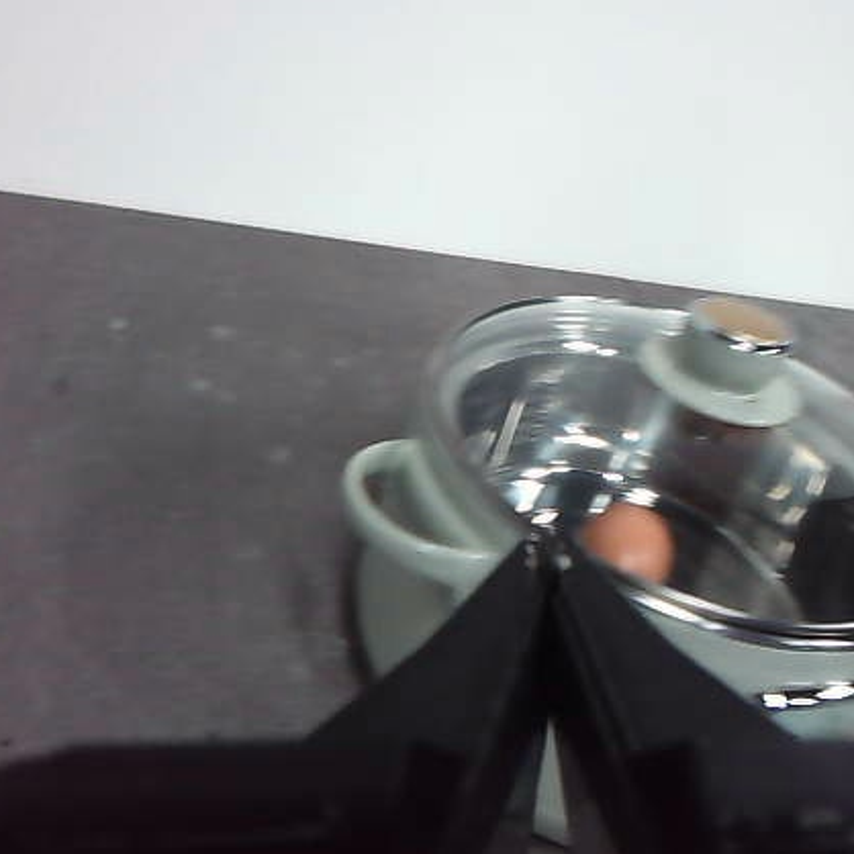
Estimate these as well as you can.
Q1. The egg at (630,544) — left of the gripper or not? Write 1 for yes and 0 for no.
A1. 0

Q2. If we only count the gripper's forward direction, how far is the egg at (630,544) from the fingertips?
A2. 24.1 centimeters ahead.

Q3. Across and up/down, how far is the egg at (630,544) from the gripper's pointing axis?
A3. Move 3.7 centimeters right and 14.1 centimeters down.

